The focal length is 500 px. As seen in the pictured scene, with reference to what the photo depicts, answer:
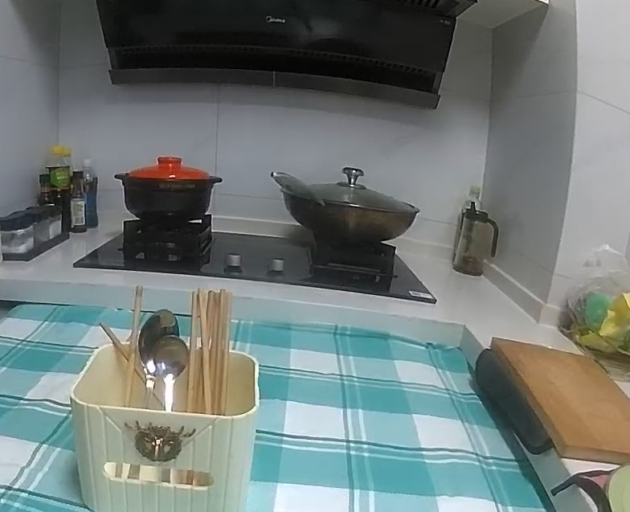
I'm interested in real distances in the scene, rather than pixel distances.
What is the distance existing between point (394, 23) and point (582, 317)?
0.778 meters

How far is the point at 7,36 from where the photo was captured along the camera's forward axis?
3.163 ft

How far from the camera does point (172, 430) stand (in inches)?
14.15

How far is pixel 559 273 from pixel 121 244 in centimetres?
98.8

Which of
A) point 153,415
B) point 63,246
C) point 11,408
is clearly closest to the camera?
point 153,415

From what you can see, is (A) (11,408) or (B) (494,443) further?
(B) (494,443)

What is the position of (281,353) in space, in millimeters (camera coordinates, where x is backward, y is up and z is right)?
(-783, -156, -53)

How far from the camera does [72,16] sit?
1.245 meters

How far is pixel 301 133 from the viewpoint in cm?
137.6

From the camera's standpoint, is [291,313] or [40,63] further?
[40,63]

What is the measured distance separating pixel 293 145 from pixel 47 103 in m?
0.702

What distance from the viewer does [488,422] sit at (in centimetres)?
66.9

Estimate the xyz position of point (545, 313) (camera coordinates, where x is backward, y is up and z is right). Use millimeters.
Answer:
(-991, -92, 506)

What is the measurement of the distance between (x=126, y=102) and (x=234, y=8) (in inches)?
17.40

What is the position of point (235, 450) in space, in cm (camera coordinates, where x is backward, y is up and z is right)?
(-37.5, -15.7, -6.2)

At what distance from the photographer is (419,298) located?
98.8cm

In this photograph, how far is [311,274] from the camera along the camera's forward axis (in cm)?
104.5

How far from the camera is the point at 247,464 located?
392mm

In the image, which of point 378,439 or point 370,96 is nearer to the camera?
point 378,439

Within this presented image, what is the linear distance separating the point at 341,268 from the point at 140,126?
0.722 meters

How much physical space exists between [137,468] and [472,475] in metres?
0.391

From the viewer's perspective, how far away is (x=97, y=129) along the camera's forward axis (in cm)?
133.0

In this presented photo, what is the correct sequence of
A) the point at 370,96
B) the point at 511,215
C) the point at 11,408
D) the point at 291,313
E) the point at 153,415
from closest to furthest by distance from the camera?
the point at 153,415
the point at 11,408
the point at 291,313
the point at 511,215
the point at 370,96
